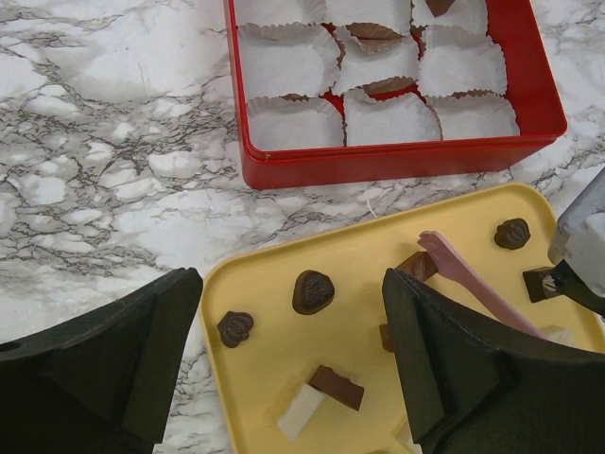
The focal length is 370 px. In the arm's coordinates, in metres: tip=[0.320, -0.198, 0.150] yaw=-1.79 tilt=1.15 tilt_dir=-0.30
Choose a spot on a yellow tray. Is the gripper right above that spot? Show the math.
Yellow tray: at (259, 374)
Spot straight below the gripper: (265, 303)
Gap right in the image ≈ -0.003 m
Gap up in the image ≈ -0.049 m
Image right, in the arm's axes = (cos(yaw), sin(yaw)) = (cos(-1.79), sin(-1.79)) = (-0.217, -0.976)
Image up, in the arm's axes = (-sin(yaw), cos(yaw)) = (0.976, -0.217)
Move = gap right × image right + gap up × image up = -0.003 × (-0.217, -0.976) + (-0.049) × (0.976, -0.217) = (-0.047, 0.014) m
Target = tip + move = (0.320, -0.198) + (-0.047, 0.014) = (0.273, -0.184) m
Distance to move = √((-0.047)² + 0.014²) = 0.049 m
Lined up (within 0.02 m)? 0.049 ≥ 0.02, so no
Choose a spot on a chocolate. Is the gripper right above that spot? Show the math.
Chocolate: at (337, 387)
Spot straight below the gripper: (265, 303)
Gap right in the image ≈ 0.049 m
Gap up in the image ≈ -0.057 m
Image right, in the arm's axes = (cos(yaw), sin(yaw)) = (cos(-1.79), sin(-1.79)) = (-0.217, -0.976)
Image up, in the arm's axes = (-sin(yaw), cos(yaw)) = (0.976, -0.217)
Move = gap right × image right + gap up × image up = 0.049 × (-0.217, -0.976) + (-0.057) × (0.976, -0.217) = (-0.066, -0.035) m
Target = tip + move = (0.320, -0.198) + (-0.066, -0.035) = (0.254, -0.233) m
Distance to move = √((-0.066)² + (-0.035)²) = 0.075 m
Lined up (within 0.02 m)? 0.075 ≥ 0.02, so no
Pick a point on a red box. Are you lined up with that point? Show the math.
Red box: at (532, 95)
Spot straight below the gripper: (265, 303)
Gap right in the image ≈ 0.216 m
Gap up in the image ≈ 0.170 m
Image right, in the arm's axes = (cos(yaw), sin(yaw)) = (cos(-1.79), sin(-1.79)) = (-0.217, -0.976)
Image up, in the arm's axes = (-sin(yaw), cos(yaw)) = (0.976, -0.217)
Move = gap right × image right + gap up × image up = 0.216 × (-0.217, -0.976) + 0.170 × (0.976, -0.217) = (0.119, -0.248) m
Target = tip + move = (0.320, -0.198) + (0.119, -0.248) = (0.439, -0.446) m
Distance to move = √(0.119² + (-0.248)²) = 0.275 m
Lined up (within 0.02 m)? 0.275 ≥ 0.02, so no
